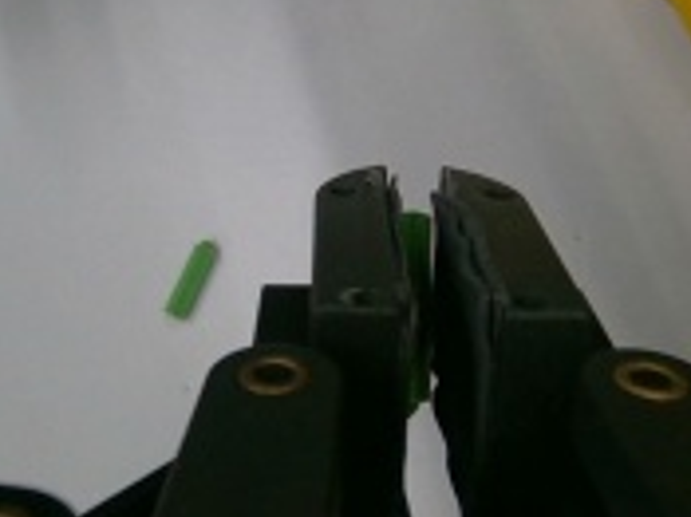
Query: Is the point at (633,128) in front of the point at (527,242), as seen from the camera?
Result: No.
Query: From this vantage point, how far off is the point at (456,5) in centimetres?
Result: 28.5 centimetres.
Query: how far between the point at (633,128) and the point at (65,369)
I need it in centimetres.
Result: 19.1 centimetres.
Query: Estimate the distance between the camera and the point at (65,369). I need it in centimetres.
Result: 26.9 centimetres.
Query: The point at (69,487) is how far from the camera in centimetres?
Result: 25.9 centimetres.
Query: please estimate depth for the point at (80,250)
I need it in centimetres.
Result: 27.9 centimetres.
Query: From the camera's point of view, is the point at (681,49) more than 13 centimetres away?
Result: Yes.
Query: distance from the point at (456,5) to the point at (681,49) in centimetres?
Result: 7.4 centimetres.
